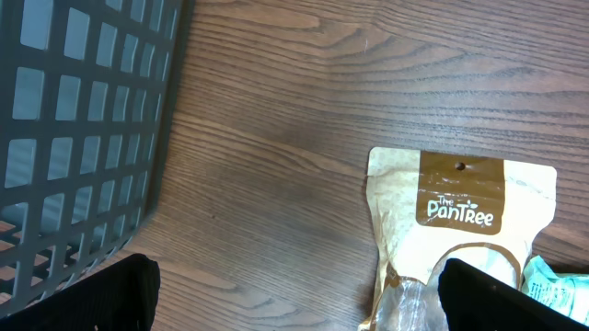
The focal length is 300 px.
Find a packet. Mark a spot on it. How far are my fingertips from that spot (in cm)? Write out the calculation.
Where the fingertips would meet: at (293, 272), depth ~ 9.5 cm
Packet: at (463, 207), depth ~ 24.6 cm
Forward = object depth - fingertip depth = 24.6 - 9.5 = 15.1 cm
Right of the fingertips ~ 14.0 cm
Down from the fingertips ~ 0.0 cm
Straight-line distance = sqrt(forward**2 + right**2 + down**2) = sqrt(15.1**2 + 14.0**2 + 0.0**2) = 20.6 cm
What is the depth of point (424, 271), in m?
0.250
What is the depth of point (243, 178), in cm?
30.9
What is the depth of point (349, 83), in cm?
27.8
